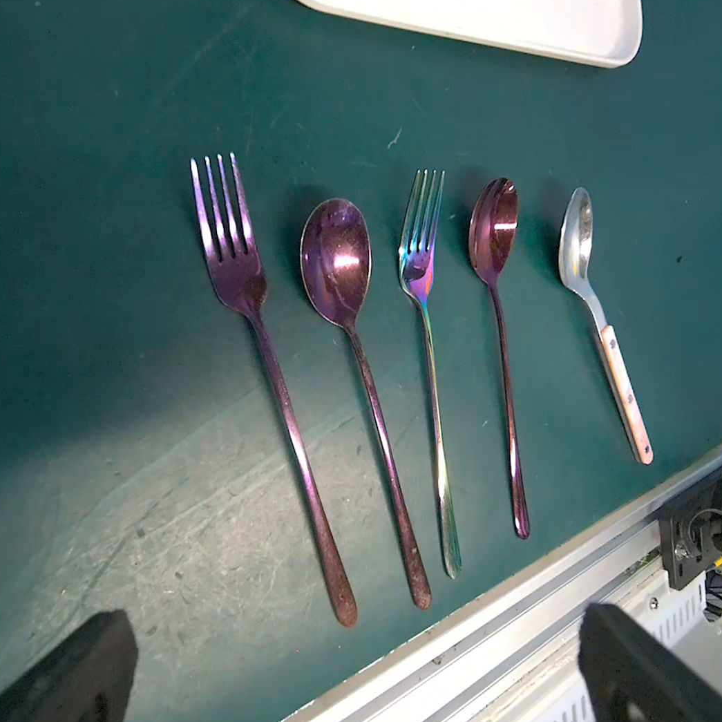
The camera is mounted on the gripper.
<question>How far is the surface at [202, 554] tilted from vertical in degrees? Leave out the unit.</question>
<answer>90</answer>
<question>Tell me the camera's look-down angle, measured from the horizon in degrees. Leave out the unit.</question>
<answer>59</answer>
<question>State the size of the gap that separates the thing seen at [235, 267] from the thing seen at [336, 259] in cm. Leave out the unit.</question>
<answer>1.5</answer>
